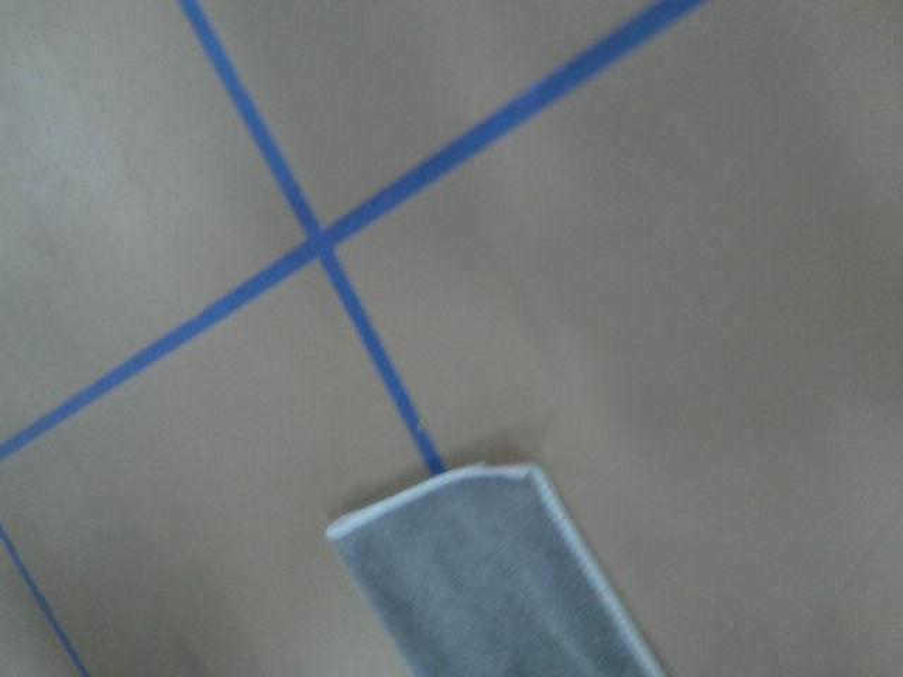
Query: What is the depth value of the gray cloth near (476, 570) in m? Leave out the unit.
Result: 0.339
